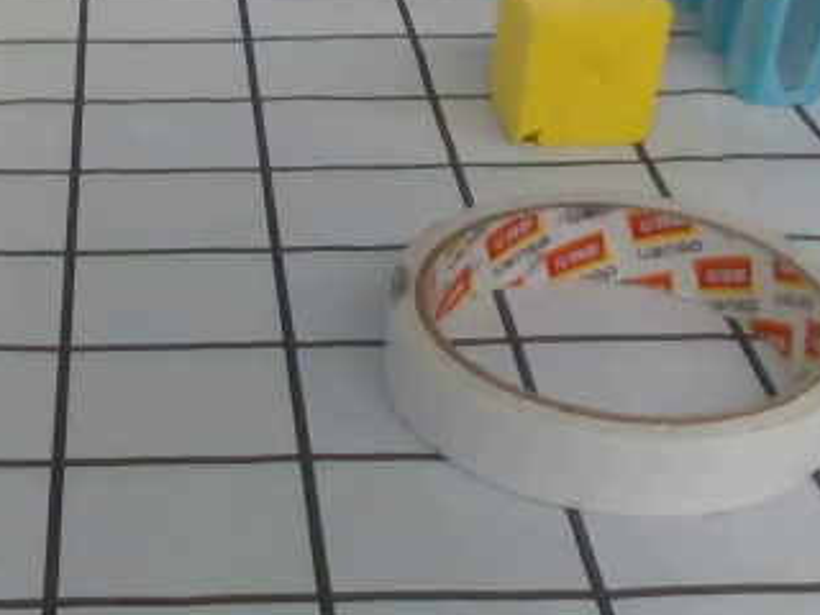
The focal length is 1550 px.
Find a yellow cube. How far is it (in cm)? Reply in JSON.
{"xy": [580, 52], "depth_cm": 40.6}
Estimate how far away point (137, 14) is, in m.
0.50
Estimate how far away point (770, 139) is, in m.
0.43
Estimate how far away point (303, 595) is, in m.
0.28
